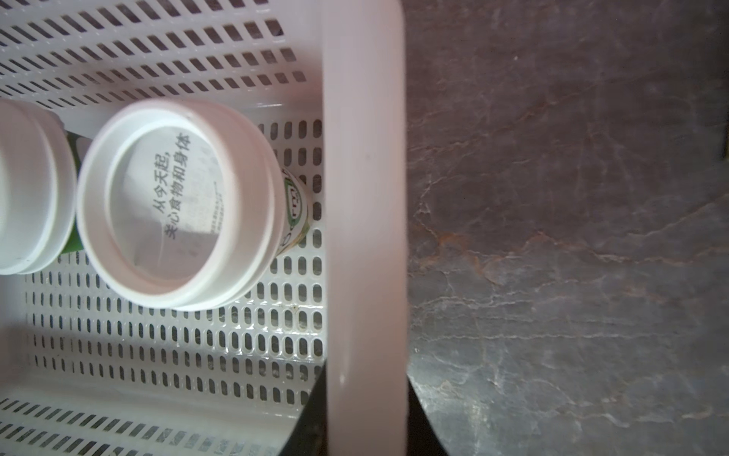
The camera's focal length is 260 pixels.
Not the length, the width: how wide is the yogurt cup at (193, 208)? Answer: Approximately 6.9 centimetres.
